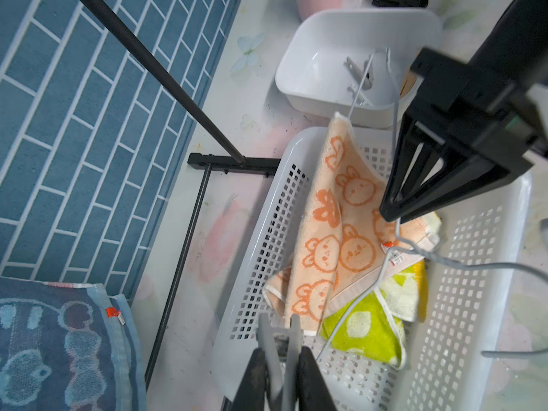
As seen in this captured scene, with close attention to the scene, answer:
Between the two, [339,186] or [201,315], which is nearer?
[339,186]

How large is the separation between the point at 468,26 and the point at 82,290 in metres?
0.691

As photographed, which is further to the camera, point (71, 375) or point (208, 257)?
point (208, 257)

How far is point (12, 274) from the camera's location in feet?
1.172

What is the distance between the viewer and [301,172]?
0.321 meters

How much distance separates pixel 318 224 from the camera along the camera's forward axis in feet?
1.006

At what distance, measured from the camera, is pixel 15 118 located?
35.4 cm

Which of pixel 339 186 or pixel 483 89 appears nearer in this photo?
pixel 483 89

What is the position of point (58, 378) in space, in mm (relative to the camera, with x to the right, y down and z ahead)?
(-216, 163, 228)

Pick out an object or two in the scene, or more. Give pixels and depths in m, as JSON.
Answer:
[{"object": "pale clothespin", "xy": [265, 337], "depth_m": 0.090}]

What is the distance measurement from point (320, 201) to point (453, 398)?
0.235 meters

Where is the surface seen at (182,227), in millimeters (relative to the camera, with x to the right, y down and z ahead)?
(-202, 47, 517)

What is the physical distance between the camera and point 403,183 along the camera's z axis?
0.614ft

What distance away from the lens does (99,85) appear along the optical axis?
43.7 cm

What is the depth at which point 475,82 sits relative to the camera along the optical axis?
0.124 meters

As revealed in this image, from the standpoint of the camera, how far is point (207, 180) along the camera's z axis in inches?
20.10

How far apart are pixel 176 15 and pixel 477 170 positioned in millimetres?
640

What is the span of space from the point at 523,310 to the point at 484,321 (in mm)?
107
